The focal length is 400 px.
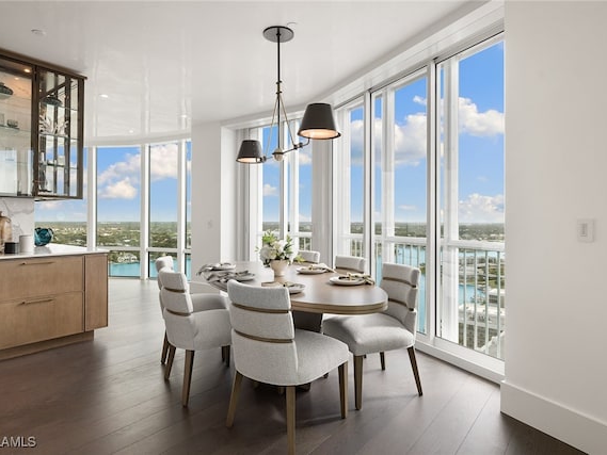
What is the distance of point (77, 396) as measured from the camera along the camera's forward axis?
2738mm

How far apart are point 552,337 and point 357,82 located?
3092 millimetres

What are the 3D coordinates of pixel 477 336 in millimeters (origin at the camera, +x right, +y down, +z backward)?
(1493, 934, -3457)

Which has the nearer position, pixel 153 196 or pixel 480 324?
pixel 480 324

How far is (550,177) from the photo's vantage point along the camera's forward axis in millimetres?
2293

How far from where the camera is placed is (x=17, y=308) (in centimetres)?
350

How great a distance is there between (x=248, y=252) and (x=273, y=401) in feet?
13.4

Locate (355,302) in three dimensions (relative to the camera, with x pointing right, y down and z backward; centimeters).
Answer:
(28, 41, -219)

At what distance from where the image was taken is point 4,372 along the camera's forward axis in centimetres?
320

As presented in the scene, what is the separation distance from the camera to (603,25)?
2023mm

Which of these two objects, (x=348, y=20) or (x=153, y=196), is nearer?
(x=348, y=20)

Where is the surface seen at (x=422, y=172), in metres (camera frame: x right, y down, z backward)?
(1.16, -0.54, -3.90)

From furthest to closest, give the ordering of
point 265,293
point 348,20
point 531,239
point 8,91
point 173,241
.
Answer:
point 173,241 → point 8,91 → point 348,20 → point 531,239 → point 265,293

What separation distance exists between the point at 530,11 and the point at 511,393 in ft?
7.66

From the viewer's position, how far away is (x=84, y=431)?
90.2 inches

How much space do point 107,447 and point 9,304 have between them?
2044mm

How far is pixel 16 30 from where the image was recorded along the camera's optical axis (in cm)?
334

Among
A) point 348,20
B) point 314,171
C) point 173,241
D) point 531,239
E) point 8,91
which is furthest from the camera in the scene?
point 173,241

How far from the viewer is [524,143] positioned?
245 cm

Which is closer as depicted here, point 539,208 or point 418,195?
point 539,208

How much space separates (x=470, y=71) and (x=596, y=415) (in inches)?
105

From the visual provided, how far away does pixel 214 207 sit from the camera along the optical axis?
659 centimetres

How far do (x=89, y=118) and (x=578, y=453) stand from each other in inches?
275
